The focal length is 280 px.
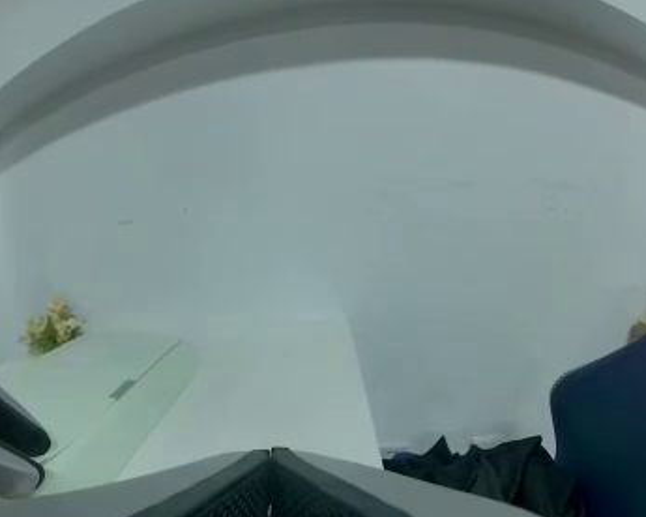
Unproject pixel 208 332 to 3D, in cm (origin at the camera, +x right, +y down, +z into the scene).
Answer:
(-27.1, 17.3, 62.1)

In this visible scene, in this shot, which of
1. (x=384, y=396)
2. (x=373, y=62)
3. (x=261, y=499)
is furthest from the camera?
(x=384, y=396)

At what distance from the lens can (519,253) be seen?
602 mm

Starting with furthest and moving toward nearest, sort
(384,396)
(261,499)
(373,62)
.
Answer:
(384,396), (373,62), (261,499)

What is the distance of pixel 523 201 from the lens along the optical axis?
593 mm

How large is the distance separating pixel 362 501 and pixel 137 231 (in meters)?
0.722

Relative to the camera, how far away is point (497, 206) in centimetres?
59.5

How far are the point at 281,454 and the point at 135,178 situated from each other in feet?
2.348

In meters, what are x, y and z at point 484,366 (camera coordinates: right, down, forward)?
(0.397, 0.242, 0.625)

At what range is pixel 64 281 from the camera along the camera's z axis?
2.006 ft

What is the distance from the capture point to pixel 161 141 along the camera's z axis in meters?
0.585

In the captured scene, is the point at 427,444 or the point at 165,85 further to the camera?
the point at 427,444

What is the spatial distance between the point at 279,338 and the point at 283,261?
169 millimetres

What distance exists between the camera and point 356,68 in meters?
0.574

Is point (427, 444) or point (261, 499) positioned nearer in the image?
point (261, 499)

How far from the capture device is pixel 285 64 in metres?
0.573

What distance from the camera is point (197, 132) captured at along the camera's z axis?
0.584 m

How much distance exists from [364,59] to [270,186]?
1.121ft

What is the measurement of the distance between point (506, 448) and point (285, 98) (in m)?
0.835

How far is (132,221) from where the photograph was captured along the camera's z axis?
1.969 feet

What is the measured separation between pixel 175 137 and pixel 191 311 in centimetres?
41.2

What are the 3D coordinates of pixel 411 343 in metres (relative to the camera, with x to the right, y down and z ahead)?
(0.203, 0.186, 0.621)
